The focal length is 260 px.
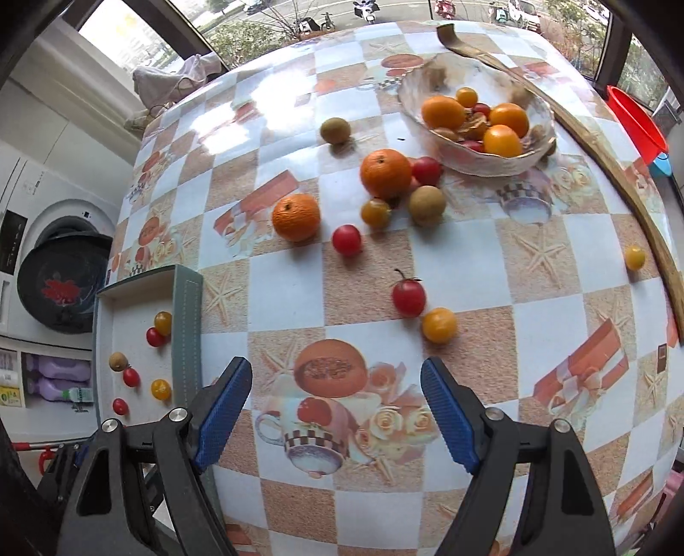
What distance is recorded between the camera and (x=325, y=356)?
0.179 m

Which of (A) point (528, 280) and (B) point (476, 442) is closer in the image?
(B) point (476, 442)

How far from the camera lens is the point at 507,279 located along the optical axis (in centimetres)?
15.1

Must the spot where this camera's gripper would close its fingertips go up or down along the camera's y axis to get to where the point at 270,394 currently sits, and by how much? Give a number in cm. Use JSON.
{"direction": "down", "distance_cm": 4.1}

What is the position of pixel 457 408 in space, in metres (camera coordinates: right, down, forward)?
(0.041, 0.039, 0.075)

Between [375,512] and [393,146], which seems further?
[393,146]

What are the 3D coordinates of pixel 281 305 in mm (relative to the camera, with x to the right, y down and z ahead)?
(-41, 10, 198)

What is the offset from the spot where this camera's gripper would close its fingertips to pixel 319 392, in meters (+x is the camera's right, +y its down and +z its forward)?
(-0.012, 0.034, 0.046)

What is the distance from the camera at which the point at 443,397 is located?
86 mm

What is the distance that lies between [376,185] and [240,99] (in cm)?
28.8

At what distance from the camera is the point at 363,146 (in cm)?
20.6

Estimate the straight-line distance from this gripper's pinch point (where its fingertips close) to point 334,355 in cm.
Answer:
4.9

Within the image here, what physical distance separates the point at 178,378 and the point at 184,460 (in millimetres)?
158

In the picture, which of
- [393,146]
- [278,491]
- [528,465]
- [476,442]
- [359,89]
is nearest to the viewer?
[476,442]

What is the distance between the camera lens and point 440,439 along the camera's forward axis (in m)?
0.144

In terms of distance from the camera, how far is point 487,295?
154 millimetres

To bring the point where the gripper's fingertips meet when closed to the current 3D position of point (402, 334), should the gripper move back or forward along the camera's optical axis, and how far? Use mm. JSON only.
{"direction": "forward", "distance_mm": 38}

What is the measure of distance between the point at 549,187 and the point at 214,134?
0.387 m

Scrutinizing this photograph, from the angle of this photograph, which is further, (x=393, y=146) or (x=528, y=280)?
(x=393, y=146)

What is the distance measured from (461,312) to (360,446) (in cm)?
11.3

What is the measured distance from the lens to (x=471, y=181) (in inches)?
6.72

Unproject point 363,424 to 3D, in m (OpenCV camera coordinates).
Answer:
(0.019, 0.090, 0.161)

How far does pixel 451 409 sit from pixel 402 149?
0.656ft

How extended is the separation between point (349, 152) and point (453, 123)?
0.311ft

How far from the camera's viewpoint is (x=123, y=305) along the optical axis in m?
0.270

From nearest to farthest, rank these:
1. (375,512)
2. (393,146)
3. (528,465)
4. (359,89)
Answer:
(528,465)
(375,512)
(393,146)
(359,89)

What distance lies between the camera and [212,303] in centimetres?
22.0
